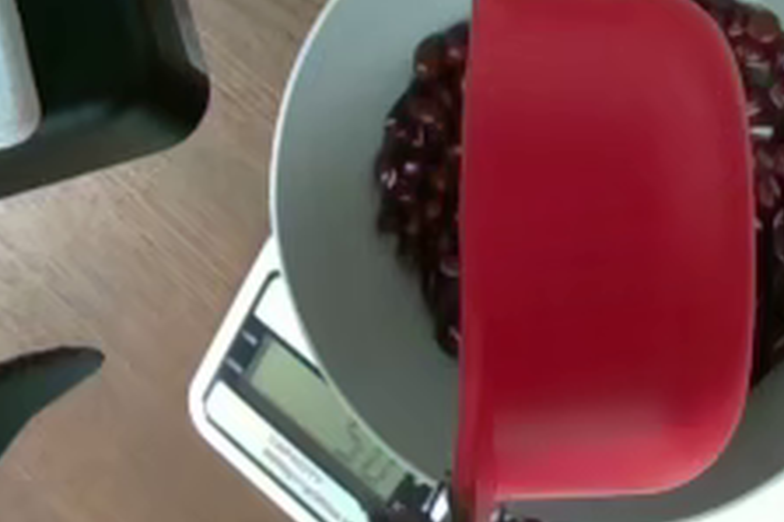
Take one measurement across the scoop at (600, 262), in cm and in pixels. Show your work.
Real size: about 2.6 cm
Edge pixels: (464, 260), (754, 266)
Size in the image = sqrt((754 - 464)^2 + (266 - 260)^2) = 290 px
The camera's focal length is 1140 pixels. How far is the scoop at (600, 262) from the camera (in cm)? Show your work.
Distance from the camera = focal length * real size / size in the image = 1140 * 2.6 / 290 = 10.2 cm
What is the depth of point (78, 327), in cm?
35.2
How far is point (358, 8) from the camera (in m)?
0.22
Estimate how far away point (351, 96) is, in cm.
23.2
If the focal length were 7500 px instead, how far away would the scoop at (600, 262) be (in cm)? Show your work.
Distance from the camera = focal length * real size / size in the image = 7500 * 2.6 / 290 = 67.2 cm
